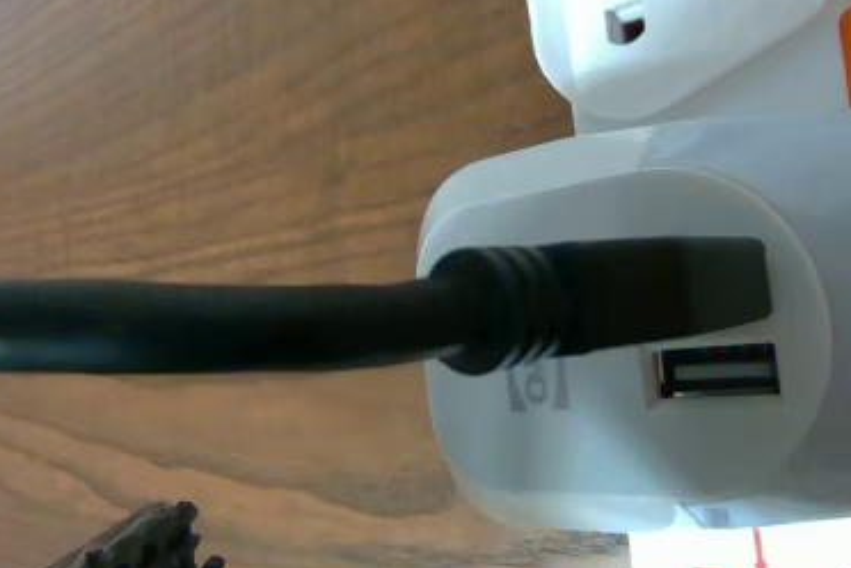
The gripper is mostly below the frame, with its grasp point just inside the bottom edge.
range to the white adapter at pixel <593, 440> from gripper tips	2.0 centimetres
